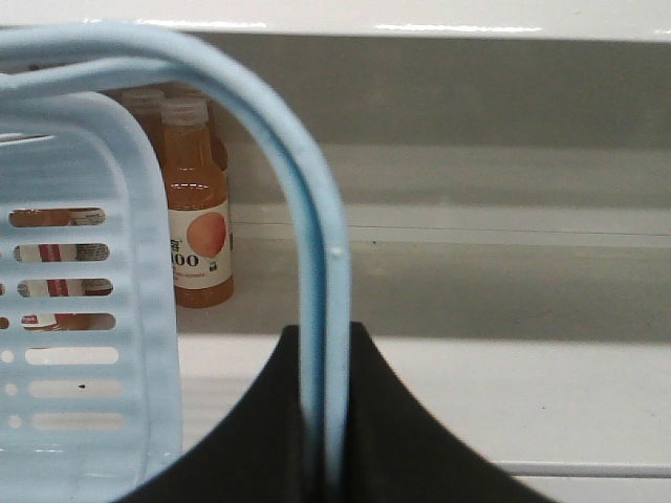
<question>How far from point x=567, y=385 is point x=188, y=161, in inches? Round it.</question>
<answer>14 in</answer>
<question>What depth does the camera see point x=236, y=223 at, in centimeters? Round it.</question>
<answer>Depth: 62 cm.</answer>
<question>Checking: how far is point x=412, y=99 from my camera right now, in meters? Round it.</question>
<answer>Around 0.58 m.</answer>
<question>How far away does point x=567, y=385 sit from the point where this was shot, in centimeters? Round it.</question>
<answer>About 42 cm.</answer>
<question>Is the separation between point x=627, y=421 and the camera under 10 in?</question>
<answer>No</answer>
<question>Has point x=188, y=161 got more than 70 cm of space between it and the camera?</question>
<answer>No</answer>
